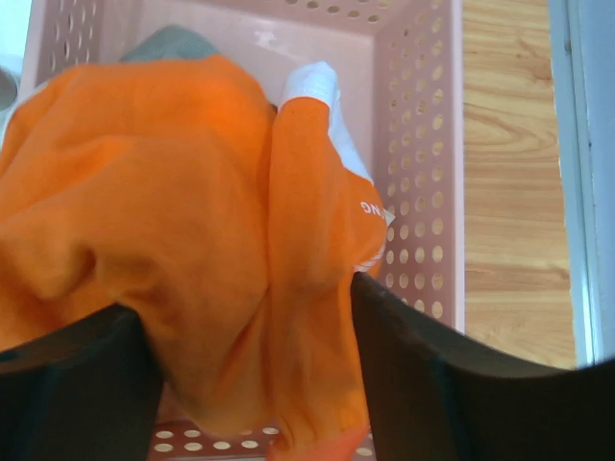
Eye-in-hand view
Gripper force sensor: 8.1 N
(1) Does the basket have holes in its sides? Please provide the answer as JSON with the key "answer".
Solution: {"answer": "yes"}
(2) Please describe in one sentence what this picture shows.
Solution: A dark two-fingered gripper is positioned at a bunched piece of orange fabric in a pink perforated plastic basket, which rests on a wood-grain surface.
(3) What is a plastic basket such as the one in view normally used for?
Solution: It is normally used for storing or carrying household items such as laundry.
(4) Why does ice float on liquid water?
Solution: Ice floats because it is less dense than liquid water.
(5) I'm wondering how far the bunched orange underwear near column 148, row 211 is from point column 131, row 376. Roughly is fine.
Solution: Somewhere around 0.04m.
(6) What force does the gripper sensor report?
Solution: 8.1 N
